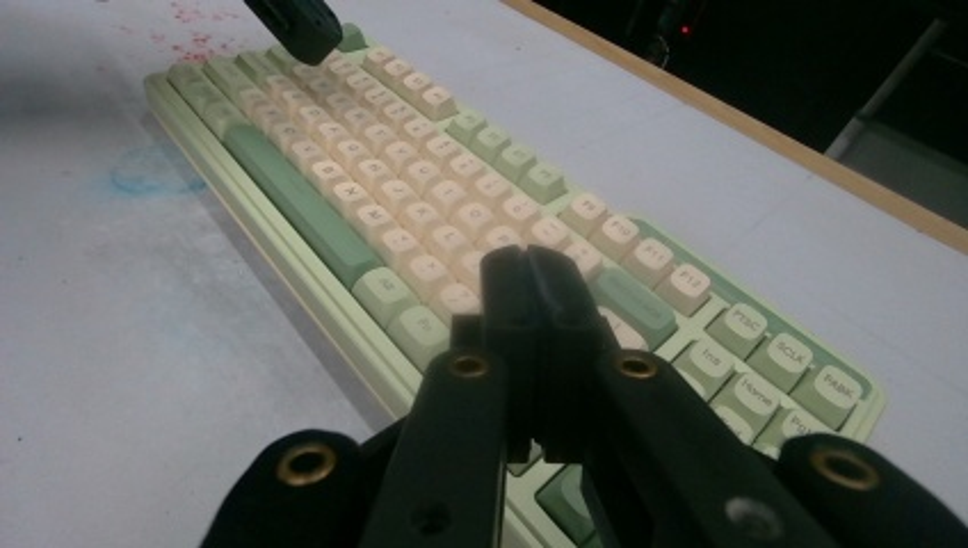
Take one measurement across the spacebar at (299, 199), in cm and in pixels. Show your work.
Physical span ≈ 1.6 cm
Edge pixels: (284, 213), (312, 189)
Apparent span = sqrt((312 - 284)^2 + (213 - 189)^2) = 37 px
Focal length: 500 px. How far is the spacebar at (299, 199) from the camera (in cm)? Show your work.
Distance = focal length * physical span / apparent span = 500 * 1.6 / 37 = 21.6 cm
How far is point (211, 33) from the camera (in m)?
0.367
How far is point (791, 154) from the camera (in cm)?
44.1
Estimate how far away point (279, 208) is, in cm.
22.1
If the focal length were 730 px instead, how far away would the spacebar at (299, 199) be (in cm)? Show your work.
Distance = focal length * physical span / apparent span = 730 * 1.6 / 37 = 31.6 cm
